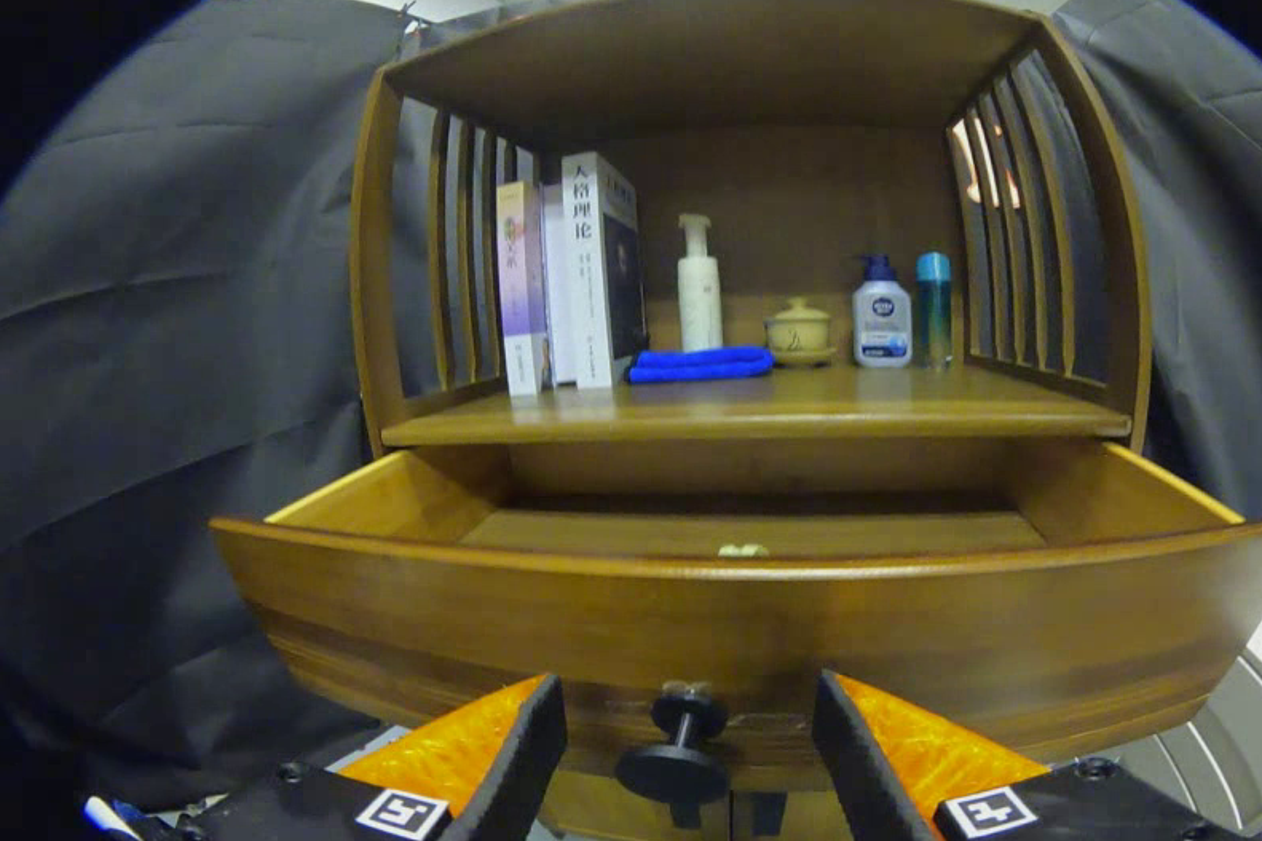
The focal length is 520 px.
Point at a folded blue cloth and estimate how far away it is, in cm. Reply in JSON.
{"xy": [699, 363], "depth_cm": 46.3}
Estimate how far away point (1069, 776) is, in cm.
6.1
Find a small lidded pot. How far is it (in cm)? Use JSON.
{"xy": [800, 332], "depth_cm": 50.6}
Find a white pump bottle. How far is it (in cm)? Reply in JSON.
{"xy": [699, 286], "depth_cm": 49.6}
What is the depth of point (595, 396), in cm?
40.5
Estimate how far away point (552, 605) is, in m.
0.16
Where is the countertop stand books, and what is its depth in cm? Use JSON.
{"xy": [587, 273], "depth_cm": 43.3}
